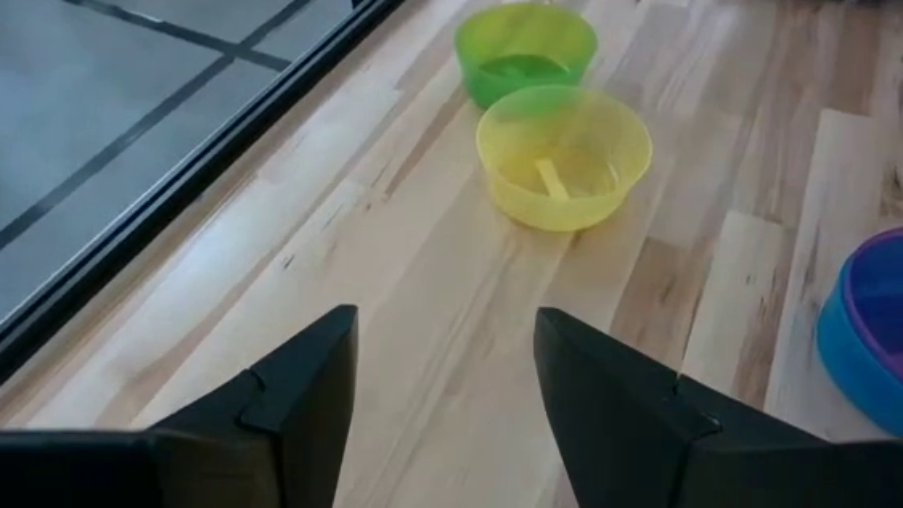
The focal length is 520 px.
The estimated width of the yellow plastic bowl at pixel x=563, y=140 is 0.114 metres.
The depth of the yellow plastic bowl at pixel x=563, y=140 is 0.412 metres.
